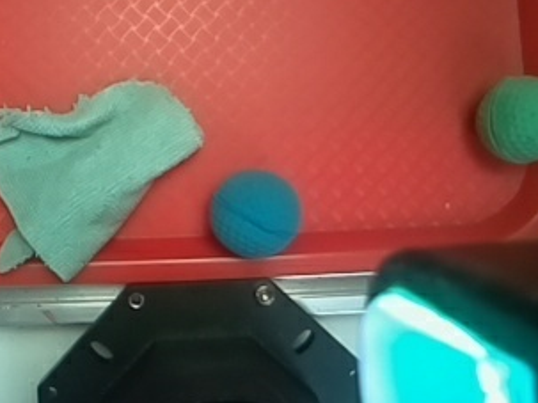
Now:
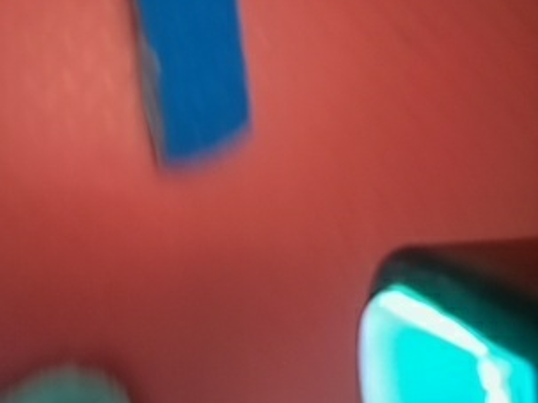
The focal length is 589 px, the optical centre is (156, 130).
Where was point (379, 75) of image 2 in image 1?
out of view
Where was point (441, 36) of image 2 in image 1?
out of view
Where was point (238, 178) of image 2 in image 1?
out of view
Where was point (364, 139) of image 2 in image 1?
out of view
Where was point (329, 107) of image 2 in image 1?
out of view
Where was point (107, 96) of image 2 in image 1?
out of view
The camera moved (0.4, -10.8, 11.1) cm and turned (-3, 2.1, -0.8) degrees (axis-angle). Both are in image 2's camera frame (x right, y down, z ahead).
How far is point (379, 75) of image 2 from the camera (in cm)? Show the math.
Same point in image 1: out of view, so can't triangulate
Depth ≈ 18.1 cm
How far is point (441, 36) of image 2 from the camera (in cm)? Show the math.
Same point in image 1: out of view, so can't triangulate
Depth ≈ 18.3 cm
